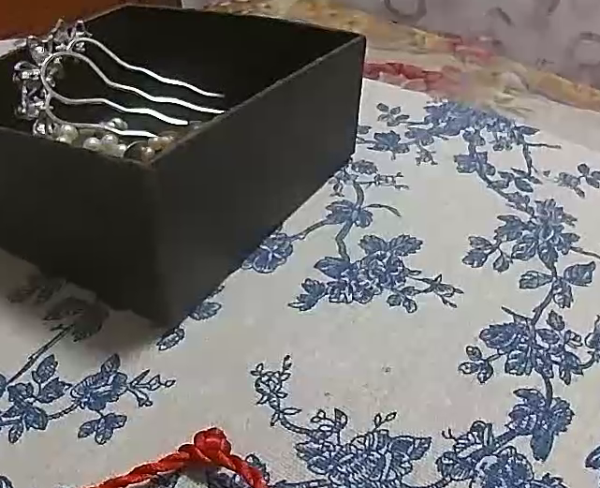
The camera sees the surface at column 87, row 372 at a depth of 154mm.
Measured from the camera, the farther of the bed at pixel column 515, row 78 and the surface at column 165, row 122 is the bed at pixel column 515, row 78.
The distance from the camera to the surface at column 578, row 160 is 273mm.
Along the camera's viewing axis, the surface at column 573, row 422 is 146mm out.
The surface at column 437, row 354 appears at a camera distance of 164mm.
